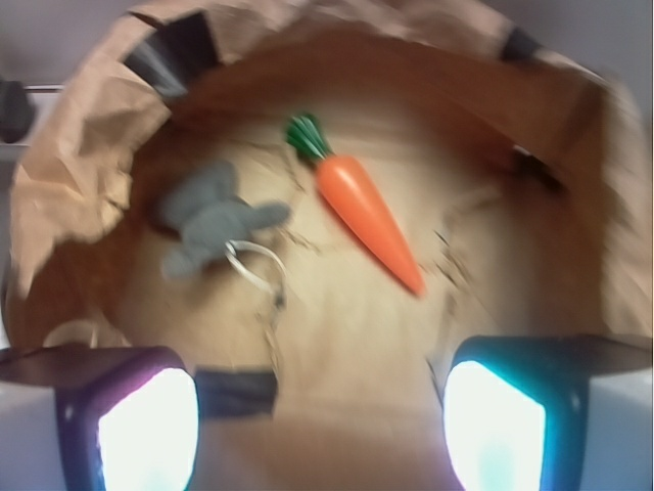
please estimate depth for the spot at (424,193)
Measure in cm. Tell me briefly. The camera depth at the spot at (424,193) is 24 cm.
Locate the carrot and estimate the distance from the camera (cm). It may not be in the frame, in which case answer unknown. (368,219), 22 cm
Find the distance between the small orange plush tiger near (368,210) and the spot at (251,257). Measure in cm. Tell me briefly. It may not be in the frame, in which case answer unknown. unknown
please estimate depth for the spot at (292,166)
Measure in cm. Use a full sentence. Along the camera's viewing axis, the spot at (292,166) is 24 cm out.
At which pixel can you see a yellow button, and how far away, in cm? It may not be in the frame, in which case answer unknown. unknown
